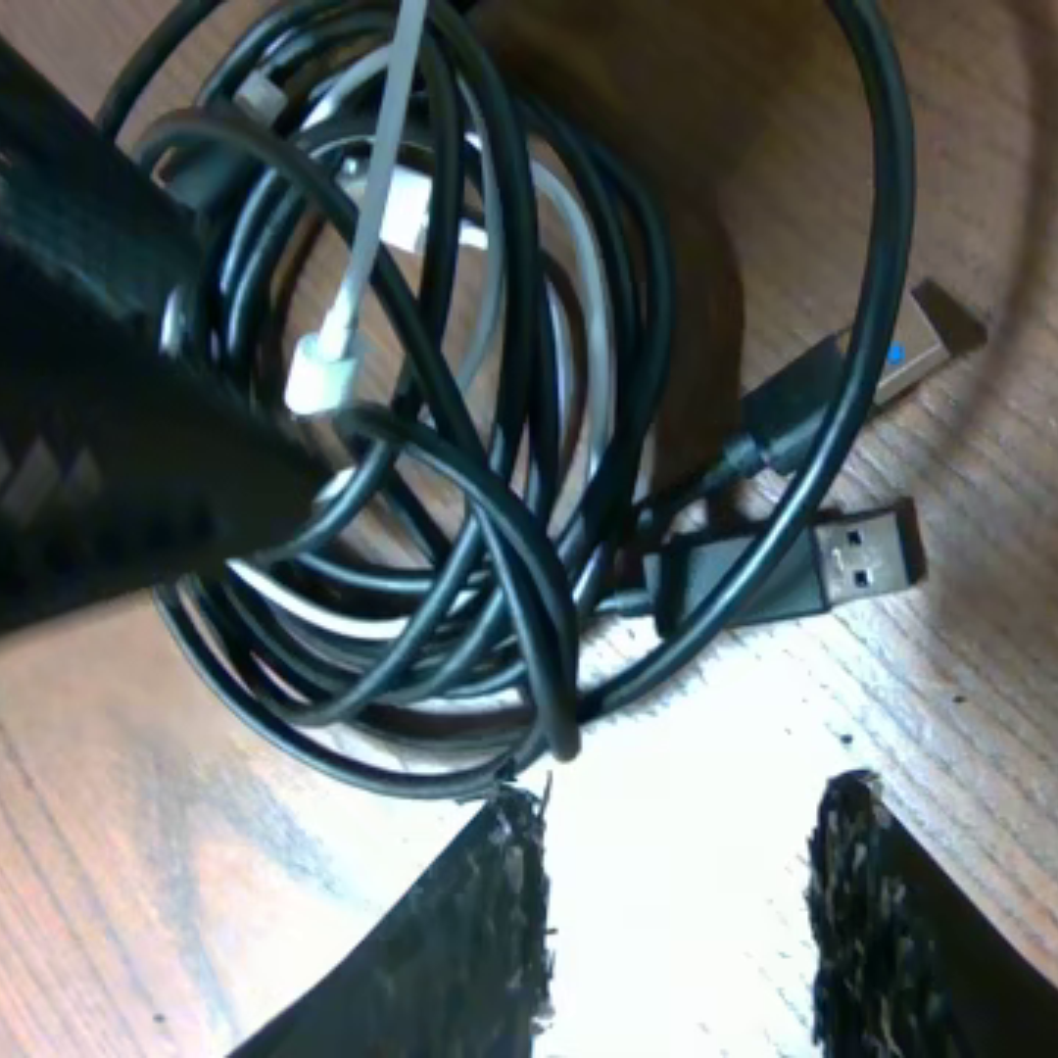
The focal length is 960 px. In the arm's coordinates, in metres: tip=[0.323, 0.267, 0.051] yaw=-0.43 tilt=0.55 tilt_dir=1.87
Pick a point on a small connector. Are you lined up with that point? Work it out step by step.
Small connector: pixel (850, 562)
Where the gripper would land: (805, 738)
Gap right in the picture ≈ 0.007 m
Gap up in the picture ≈ 0.028 m
Picture right, in the arm's axes = (cos(yaw), sin(yaw)) = (cos(-0.43), sin(-0.43)) = (0.909, -0.417)
Picture up, in the arm's axes = (-sin(yaw), cos(yaw)) = (0.417, 0.909)
Move = gap right × picture right + gap up × picture up = 0.007 × (0.909, -0.417) + 0.028 × (0.417, 0.909) = (0.018, 0.023) m
Goal = tip + move = (0.323, 0.267) + (0.018, 0.023) = (0.341, 0.290) m
Length of the move = √(0.018² + 0.023²) = 0.029 m
Lined up (within 0.02 m)? 0.029 ≥ 0.02, so no
